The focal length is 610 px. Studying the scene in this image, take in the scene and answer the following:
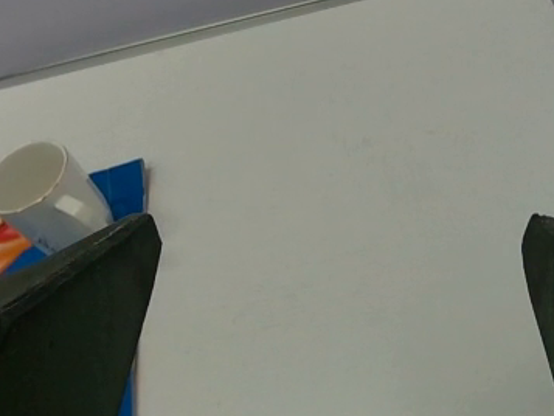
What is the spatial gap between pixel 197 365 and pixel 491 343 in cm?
24.5

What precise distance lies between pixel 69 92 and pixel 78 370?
761 millimetres

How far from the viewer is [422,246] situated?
1.768ft

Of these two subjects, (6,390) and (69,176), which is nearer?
(6,390)

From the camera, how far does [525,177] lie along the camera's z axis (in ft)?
1.783

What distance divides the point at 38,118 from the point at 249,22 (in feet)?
0.973

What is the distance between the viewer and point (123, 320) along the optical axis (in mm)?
135

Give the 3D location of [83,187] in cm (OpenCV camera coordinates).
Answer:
(-17.9, -2.1, 59.0)

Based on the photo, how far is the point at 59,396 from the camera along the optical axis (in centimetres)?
10.8

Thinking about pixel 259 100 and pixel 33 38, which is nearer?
pixel 259 100

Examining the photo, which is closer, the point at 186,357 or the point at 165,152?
the point at 186,357

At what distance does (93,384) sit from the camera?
12.1 centimetres

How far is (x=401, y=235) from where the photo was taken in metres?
0.552

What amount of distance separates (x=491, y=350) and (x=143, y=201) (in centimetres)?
37.9

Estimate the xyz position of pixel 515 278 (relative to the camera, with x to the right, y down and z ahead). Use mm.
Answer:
(198, 58, 496)

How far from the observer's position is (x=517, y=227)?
0.519 metres

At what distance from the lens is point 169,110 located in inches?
29.04
